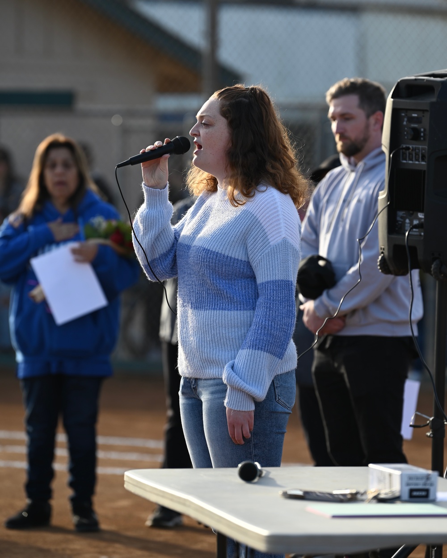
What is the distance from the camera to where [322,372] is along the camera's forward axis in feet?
30.1

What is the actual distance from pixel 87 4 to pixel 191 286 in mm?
21062

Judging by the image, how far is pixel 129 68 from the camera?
27.8 metres

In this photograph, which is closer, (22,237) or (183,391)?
(183,391)

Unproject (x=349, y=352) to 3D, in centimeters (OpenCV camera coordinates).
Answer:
(62, 36, 888)

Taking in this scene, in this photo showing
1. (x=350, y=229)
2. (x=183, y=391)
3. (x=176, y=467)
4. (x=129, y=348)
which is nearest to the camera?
(x=183, y=391)

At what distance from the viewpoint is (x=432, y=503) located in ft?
15.8

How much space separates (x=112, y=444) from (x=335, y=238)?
20.9ft

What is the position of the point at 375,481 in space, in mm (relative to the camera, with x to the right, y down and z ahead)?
(428, 571, 5070)

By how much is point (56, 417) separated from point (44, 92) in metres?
18.2

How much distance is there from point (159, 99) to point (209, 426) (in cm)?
2186

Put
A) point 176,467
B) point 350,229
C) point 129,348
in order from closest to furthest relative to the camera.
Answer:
point 350,229
point 176,467
point 129,348

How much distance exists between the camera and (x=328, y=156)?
20.1 m

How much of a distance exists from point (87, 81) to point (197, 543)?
62.0 feet

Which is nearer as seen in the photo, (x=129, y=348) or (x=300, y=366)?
(x=300, y=366)

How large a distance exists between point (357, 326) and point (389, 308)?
19 centimetres

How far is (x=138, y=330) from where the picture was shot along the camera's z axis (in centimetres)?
2222

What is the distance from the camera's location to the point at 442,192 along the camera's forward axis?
269 inches

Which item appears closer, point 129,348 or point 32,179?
point 32,179

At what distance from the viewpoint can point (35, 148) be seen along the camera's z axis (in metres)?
23.9

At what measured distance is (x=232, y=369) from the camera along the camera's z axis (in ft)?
20.0

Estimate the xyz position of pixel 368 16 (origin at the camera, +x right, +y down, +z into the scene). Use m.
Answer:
(1.82, -3.29, 22.58)

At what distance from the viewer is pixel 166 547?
9695mm
